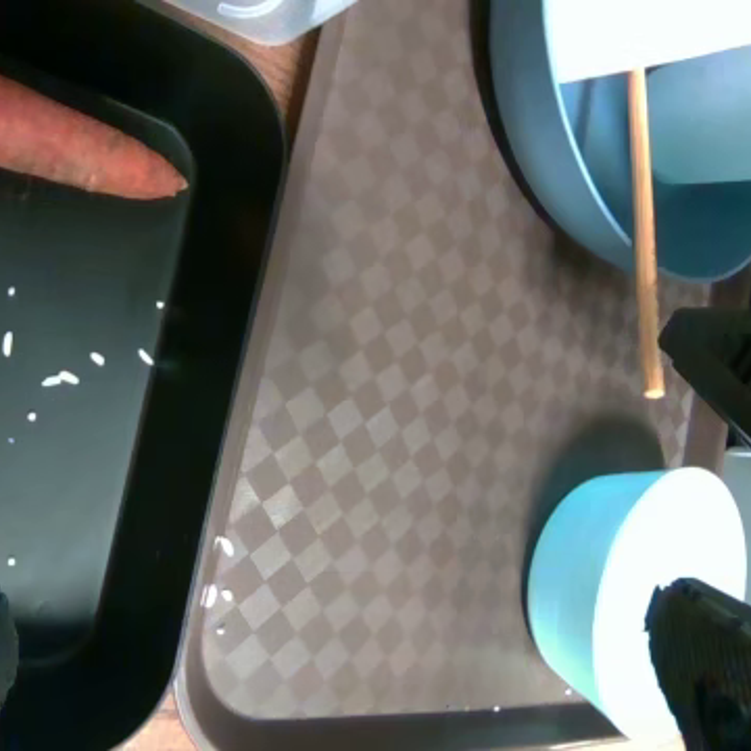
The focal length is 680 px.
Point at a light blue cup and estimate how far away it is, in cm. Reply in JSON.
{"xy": [641, 530], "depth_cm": 27.4}
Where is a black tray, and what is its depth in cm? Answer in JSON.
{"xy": [38, 501], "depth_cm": 18.9}
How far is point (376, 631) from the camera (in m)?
0.259
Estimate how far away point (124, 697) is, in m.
0.175
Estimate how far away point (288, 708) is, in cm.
23.9
